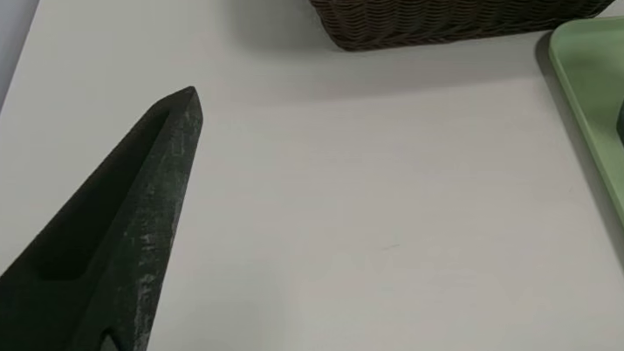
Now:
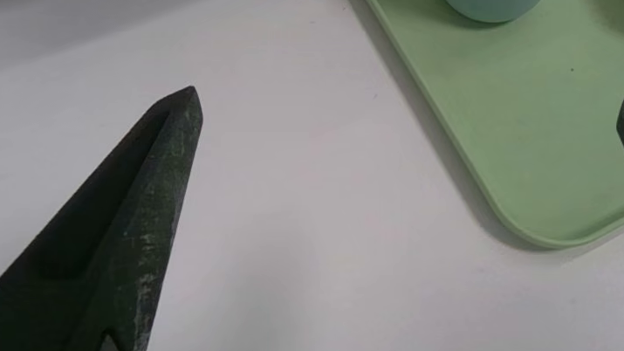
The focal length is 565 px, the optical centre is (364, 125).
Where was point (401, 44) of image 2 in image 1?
[600, 156]
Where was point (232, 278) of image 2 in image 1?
[437, 295]
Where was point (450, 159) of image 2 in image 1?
out of view
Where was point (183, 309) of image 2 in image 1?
[397, 306]
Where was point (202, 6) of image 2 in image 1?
[445, 92]
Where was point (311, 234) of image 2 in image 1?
[503, 281]
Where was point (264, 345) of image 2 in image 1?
out of view
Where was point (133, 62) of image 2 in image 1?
[389, 120]
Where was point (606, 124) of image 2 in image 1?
out of view
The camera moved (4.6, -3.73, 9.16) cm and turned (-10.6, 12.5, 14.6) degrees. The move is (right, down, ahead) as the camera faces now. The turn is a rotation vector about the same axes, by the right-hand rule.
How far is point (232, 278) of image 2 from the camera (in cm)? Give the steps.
Same point in image 1: (437, 295)
Lens distortion: small
Corrected for the turn = (437, 295) rotated by (10.6, -12.5, -14.6) degrees = (340, 178)
Parallax in x = 340 - 232 = 108 px
Pixels from centre = 340 - 364 = -24 px
Depth = (focal length · move right - pixels from centre · move ahead) / parallax = (565 · 4.6 - (-24) · 9.16) / 108 = (2599 - (-219.84)) / 108 = 2818.84 / 108 = 26.1 cm
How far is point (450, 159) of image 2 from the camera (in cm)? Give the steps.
Same point in image 1: out of view, so can't triangulate
Depth by eye ≈ 29.1 cm
